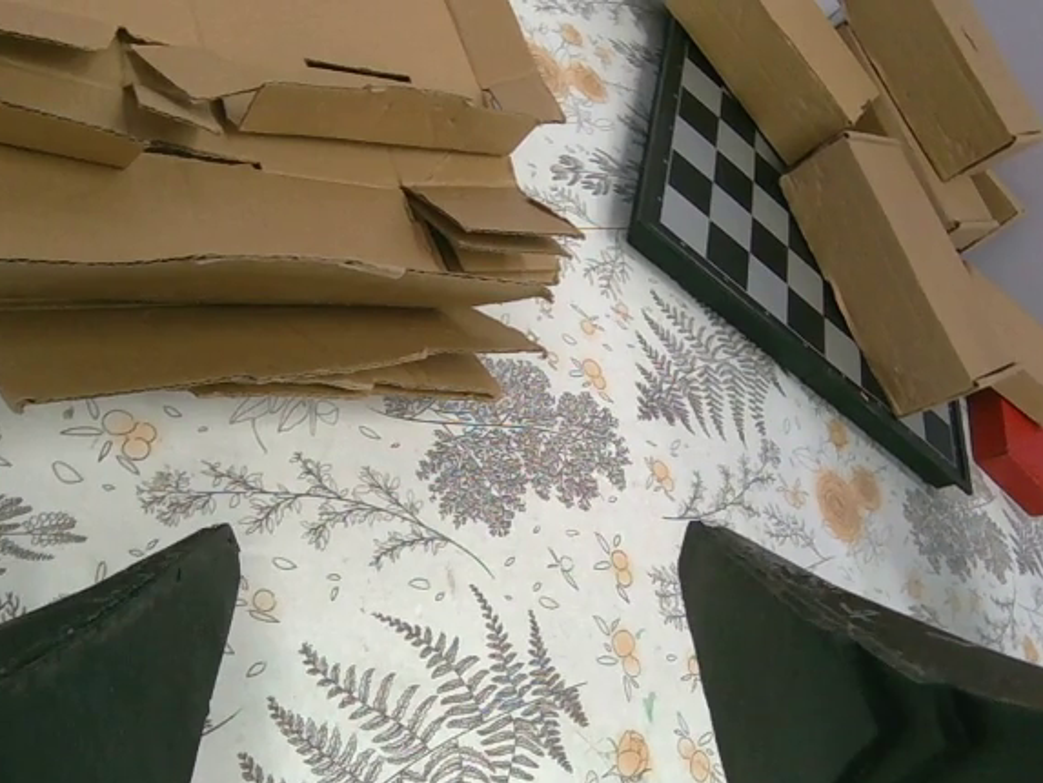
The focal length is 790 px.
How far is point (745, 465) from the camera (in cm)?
42.8
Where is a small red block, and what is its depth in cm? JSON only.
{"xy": [1011, 441], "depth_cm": 60.1}
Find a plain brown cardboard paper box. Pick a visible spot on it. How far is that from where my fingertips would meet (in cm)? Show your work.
Where the fingertips would meet: pixel (460, 544), depth ~ 14.9 cm
Plain brown cardboard paper box: pixel (883, 250), depth ~ 49.1 cm
Ahead = object depth - fingertip depth = 49.1 - 14.9 = 34.2 cm
Right of the fingertips ~ 26.3 cm
Down from the fingertips ~ -14.2 cm
Distance = sqrt(ahead**2 + right**2 + down**2) = sqrt(34.2**2 + 26.3**2 + (-14.2)**2) = 45.4 cm
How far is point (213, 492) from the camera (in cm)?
25.3
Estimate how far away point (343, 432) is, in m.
0.290
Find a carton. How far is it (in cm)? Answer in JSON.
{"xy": [68, 354], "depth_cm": 20.1}
